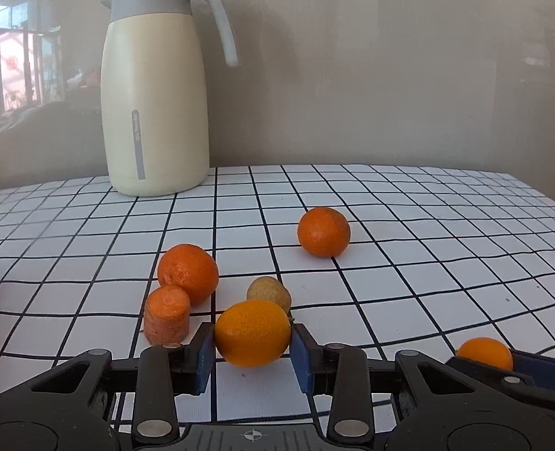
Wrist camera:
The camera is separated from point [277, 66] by 18.0 inches.
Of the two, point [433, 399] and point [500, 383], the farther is point [500, 383].
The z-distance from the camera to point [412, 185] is 17.2 inches.
